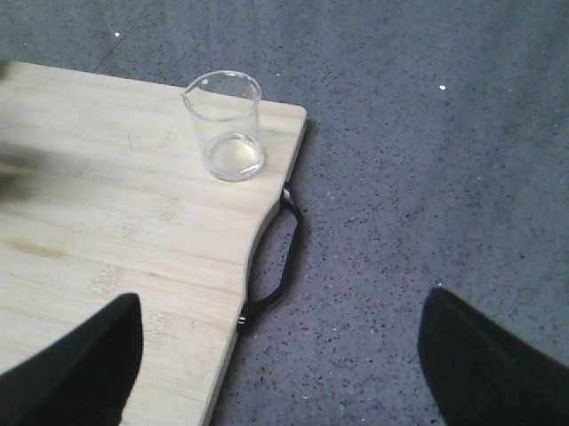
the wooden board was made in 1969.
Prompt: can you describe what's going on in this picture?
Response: a pale wooden board with a black handle on its side lies on a dark speckled surface. an empty clear glass container with a pouring lip stands near the board's far corner. the dark blurry tips of a gripper poke in at the bottom corners.

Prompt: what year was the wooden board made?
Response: 1969

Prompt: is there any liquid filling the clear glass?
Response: no, it looks empty.

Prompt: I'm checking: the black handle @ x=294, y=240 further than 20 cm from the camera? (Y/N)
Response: Y

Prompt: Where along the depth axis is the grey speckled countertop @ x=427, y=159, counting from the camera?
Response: approx. 34.6 cm

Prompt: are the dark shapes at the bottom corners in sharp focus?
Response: no, they look soft and blurry compared with the rest of the shot.

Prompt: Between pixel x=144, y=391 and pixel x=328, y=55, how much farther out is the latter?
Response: approx. 21.8 cm

